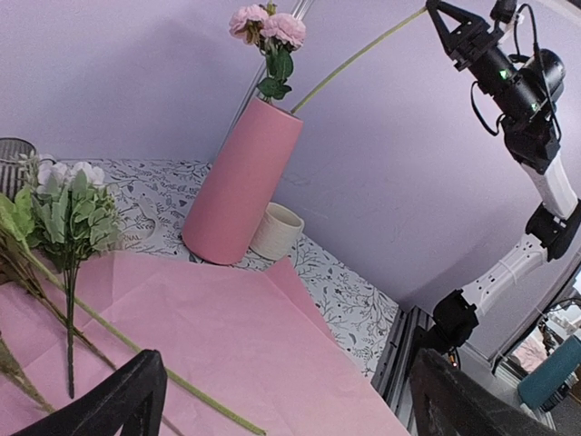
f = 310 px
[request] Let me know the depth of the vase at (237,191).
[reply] About 460 mm.
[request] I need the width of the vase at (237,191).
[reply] About 103 mm.
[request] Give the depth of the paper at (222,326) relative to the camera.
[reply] About 396 mm.
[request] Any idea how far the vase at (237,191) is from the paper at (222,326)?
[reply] About 198 mm.
